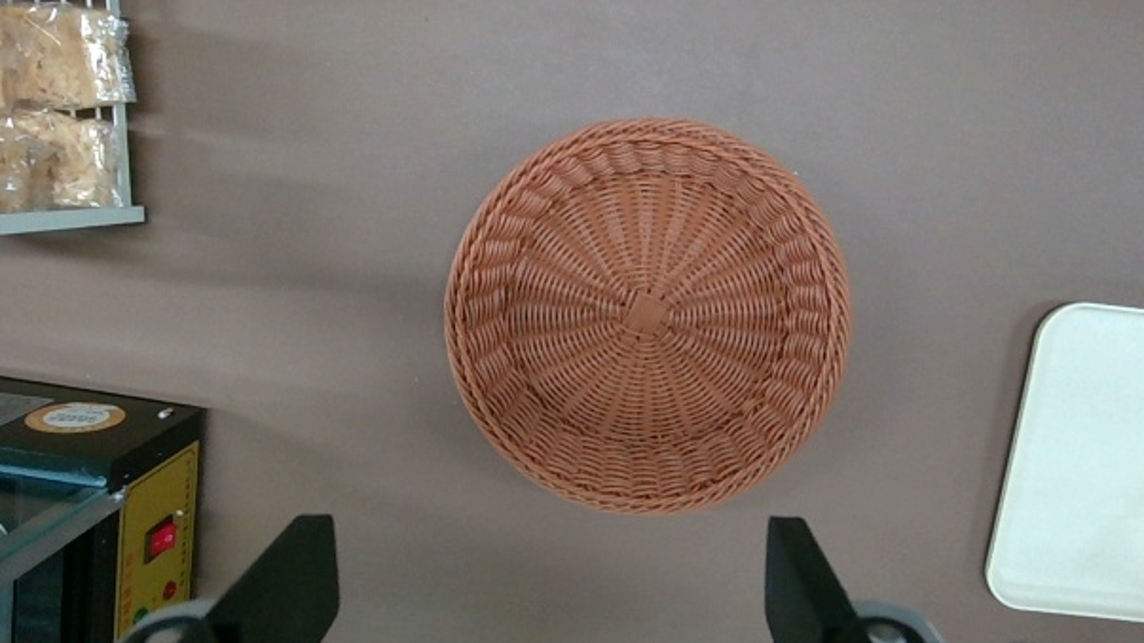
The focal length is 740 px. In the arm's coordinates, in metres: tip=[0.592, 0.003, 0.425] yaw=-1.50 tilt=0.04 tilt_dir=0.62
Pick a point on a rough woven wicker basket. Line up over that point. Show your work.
Rough woven wicker basket: at (645, 313)
Going straight down, the gripper lands at: (603, 288)
Offset right in the picture ≈ 0.033 m
Offset up in the picture ≈ -0.020 m
Picture right, in the arm's axes = (cos(yaw), sin(yaw)) = (cos(-1.50), sin(-1.50)) = (0.071, -0.997)
Picture up, in the arm's axes = (-sin(yaw), cos(yaw)) = (0.997, 0.071)
Move = offset right × picture right + offset up × picture up = 0.033 × (0.071, -0.997) + (-0.020) × (0.997, 0.071) = (-0.018, -0.034) m
Target = tip + move = (0.592, 0.003) + (-0.018, -0.034) = (0.574, -0.031) m
Distance to move = √((-0.018)² + (-0.034)²) = 0.038 m
Already lined up (within 0.02 m)? 0.038 ≥ 0.02, so no
